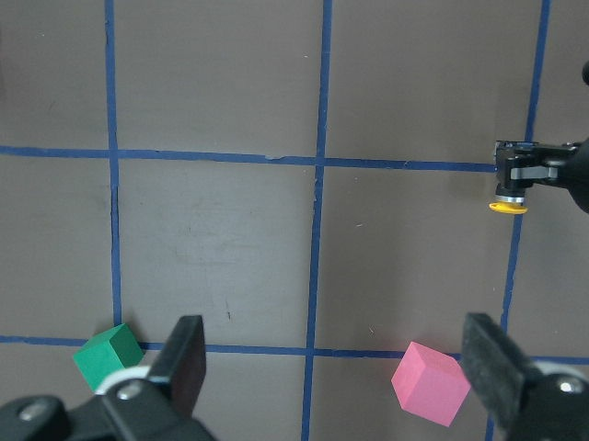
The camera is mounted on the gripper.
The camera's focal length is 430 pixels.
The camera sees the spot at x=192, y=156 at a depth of 49.4 centimeters.
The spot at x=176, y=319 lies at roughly 52.8 centimeters from the camera.
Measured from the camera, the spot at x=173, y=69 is 47.7 centimeters away.
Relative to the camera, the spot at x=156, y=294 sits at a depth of 52.2 centimeters.
